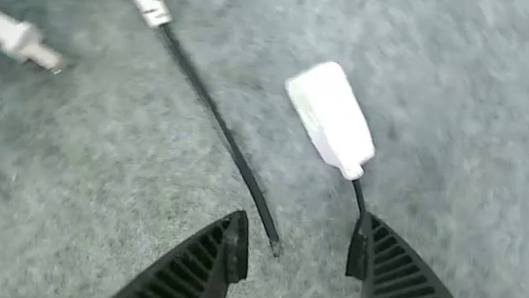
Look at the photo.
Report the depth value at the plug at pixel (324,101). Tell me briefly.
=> The depth is 0.204 m.
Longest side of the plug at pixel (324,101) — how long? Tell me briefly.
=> Somewhere around 0.056 m.
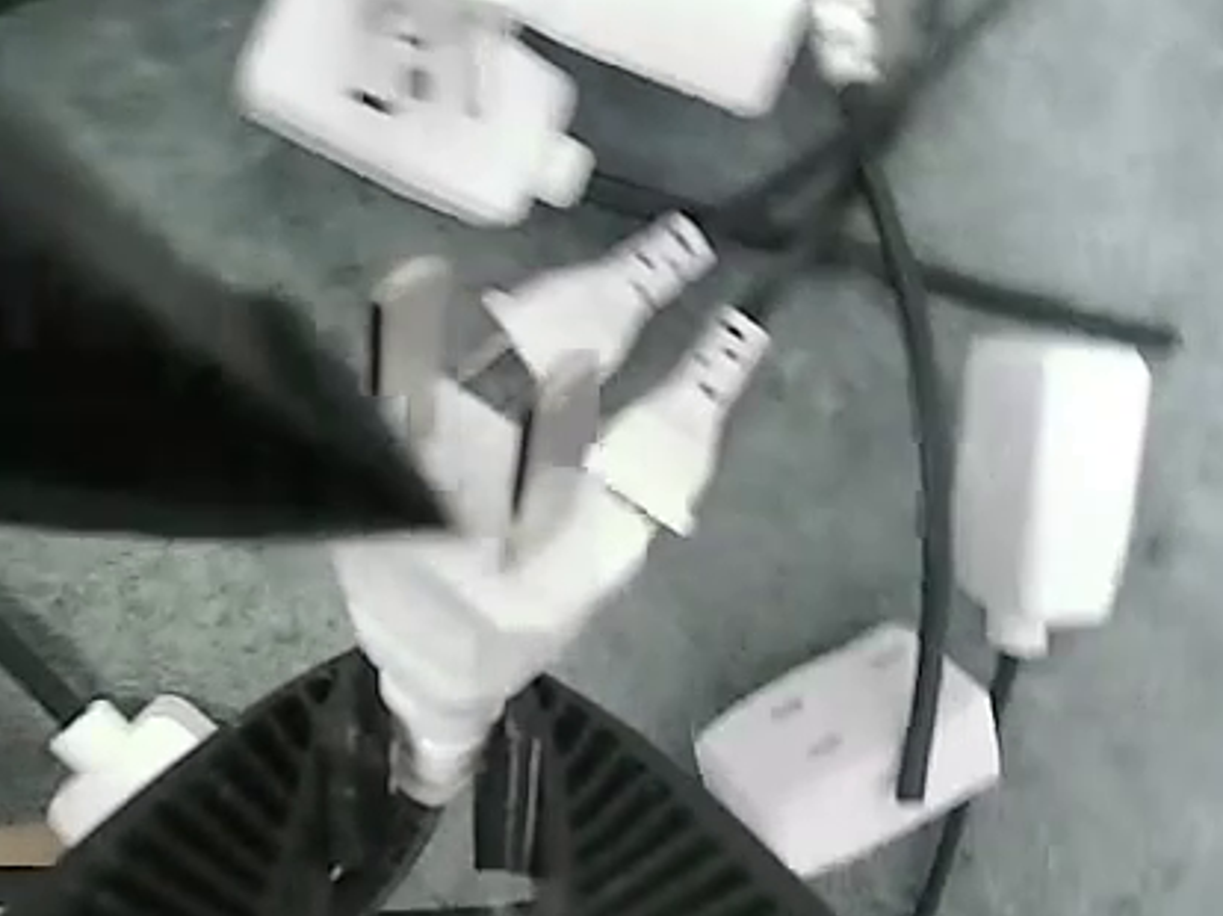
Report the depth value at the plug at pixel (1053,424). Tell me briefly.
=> The depth is 0.233 m.
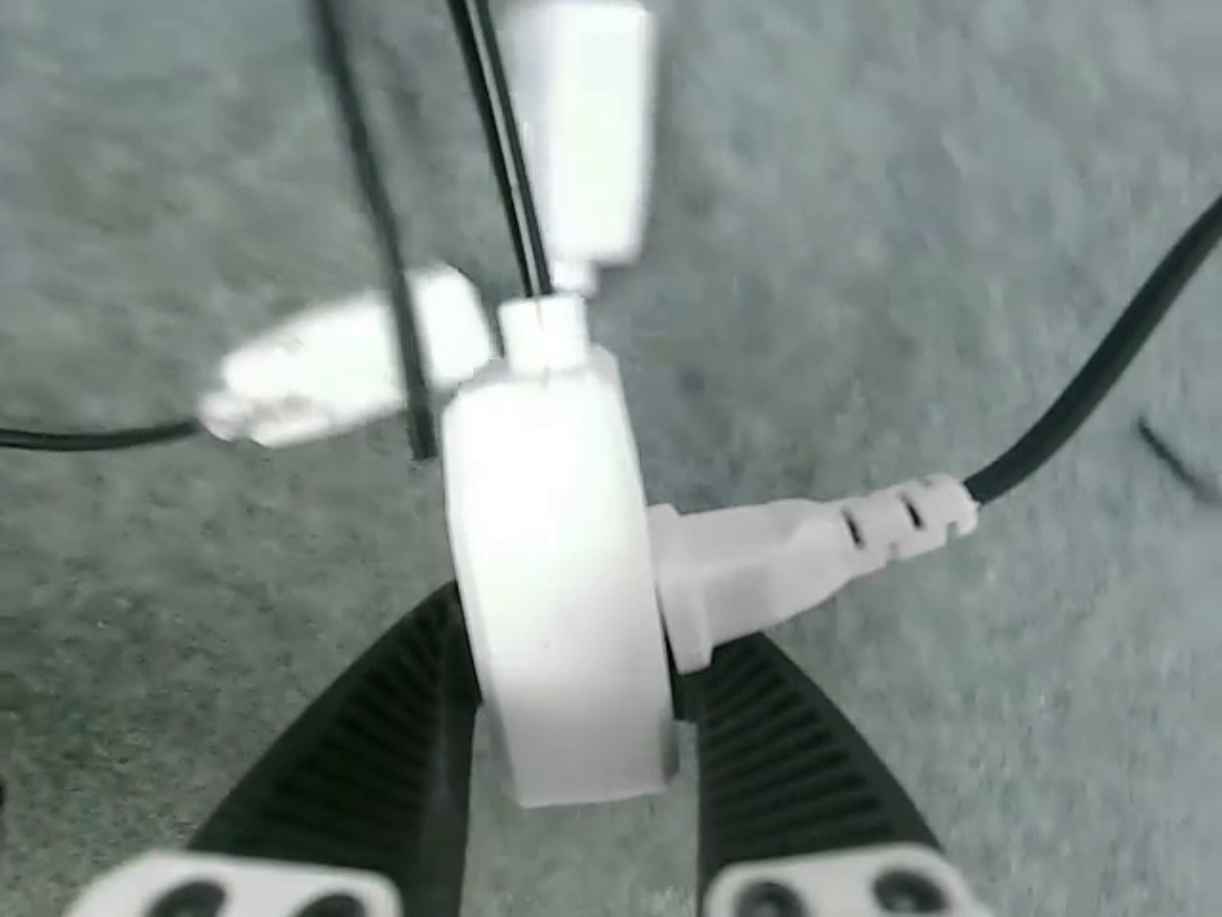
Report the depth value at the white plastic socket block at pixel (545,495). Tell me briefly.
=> The depth is 0.107 m.
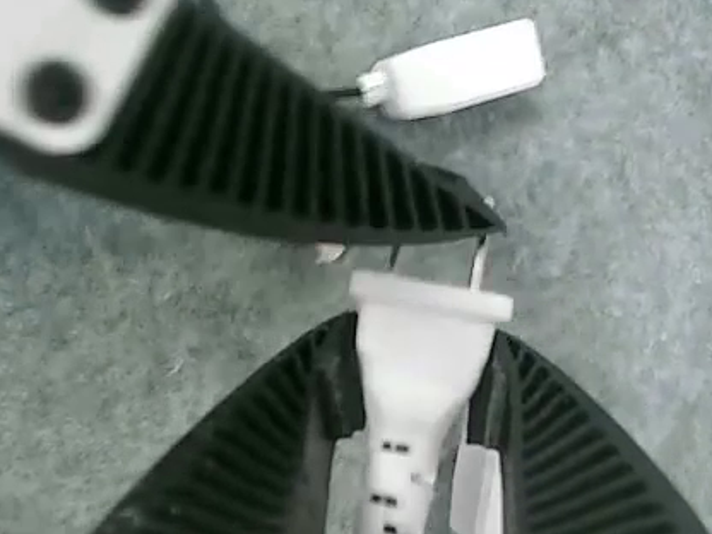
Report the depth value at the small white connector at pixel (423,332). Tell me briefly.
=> The depth is 0.129 m.
